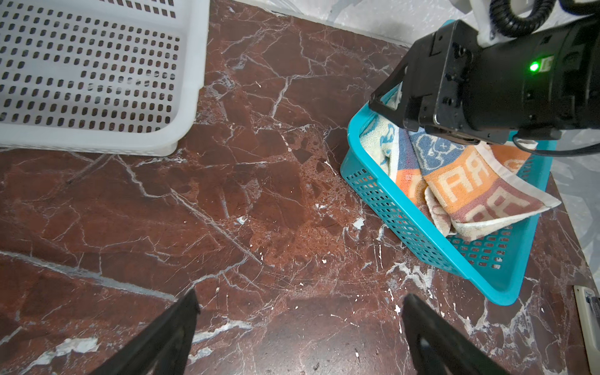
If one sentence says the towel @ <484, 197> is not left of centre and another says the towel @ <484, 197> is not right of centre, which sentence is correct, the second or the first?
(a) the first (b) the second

(a) the first

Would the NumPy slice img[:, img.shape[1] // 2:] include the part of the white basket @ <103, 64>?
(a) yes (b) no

(b) no

